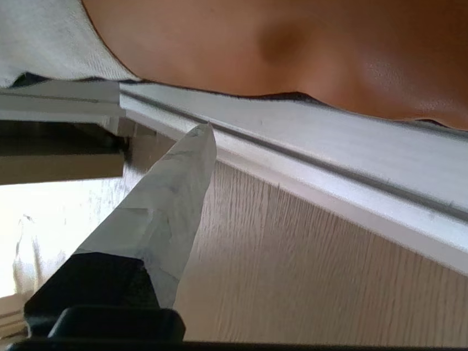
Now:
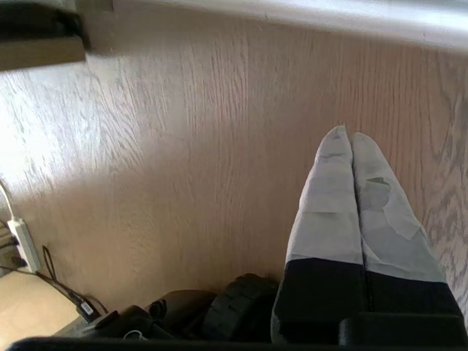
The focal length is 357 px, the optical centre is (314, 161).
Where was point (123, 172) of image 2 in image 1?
hidden
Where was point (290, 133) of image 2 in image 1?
[300, 317]
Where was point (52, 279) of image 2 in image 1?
out of view
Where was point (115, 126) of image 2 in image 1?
hidden
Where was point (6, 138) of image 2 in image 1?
[52, 226]
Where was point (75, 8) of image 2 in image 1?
[117, 130]
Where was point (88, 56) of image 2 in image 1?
[127, 172]
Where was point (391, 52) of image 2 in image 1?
[437, 257]
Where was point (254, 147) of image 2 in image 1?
[258, 318]
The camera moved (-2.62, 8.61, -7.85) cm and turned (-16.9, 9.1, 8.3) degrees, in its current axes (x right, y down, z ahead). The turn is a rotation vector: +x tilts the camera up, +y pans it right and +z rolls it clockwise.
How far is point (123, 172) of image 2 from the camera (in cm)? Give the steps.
Same point in image 1: hidden, so can't triangulate
Depth ≈ 72.1 cm
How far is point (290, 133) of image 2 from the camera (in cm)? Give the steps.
Same point in image 1: (300, 317)
Lens distortion: small
With the camera's turn undone = (300, 317) rotated by (16.9, -9.1, -8.3) degrees = (260, 209)
Parallax in y = 209 − 133 = 76 px
Pixels from centre = 209 − 161 = 48 px
Depth = (focal length × move down − pixels from centre × move ahead) ÷ parallax = (357 × 8.61 − 48 × (-7.85)) ÷ 76 = (3073.77 − (-376.8)) ÷ 76 = 3450.57 ÷ 76 = 45.4 cm
